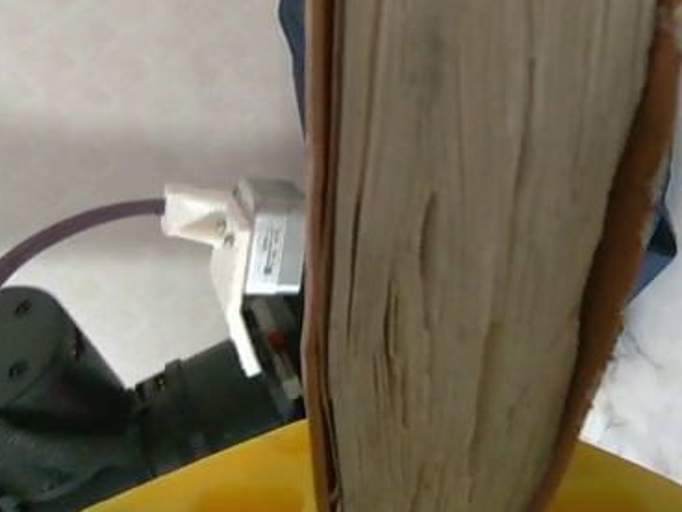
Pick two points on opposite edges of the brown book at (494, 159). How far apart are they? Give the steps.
Physical span ~ 2.5 cm
Opposite edges: (312, 154), (664, 165)
Span in the image = sqrt((664 - 312)**2 + (165 - 154)**2) = 352 px
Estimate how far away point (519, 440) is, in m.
0.057
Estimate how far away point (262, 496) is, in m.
0.071
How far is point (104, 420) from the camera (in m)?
0.274
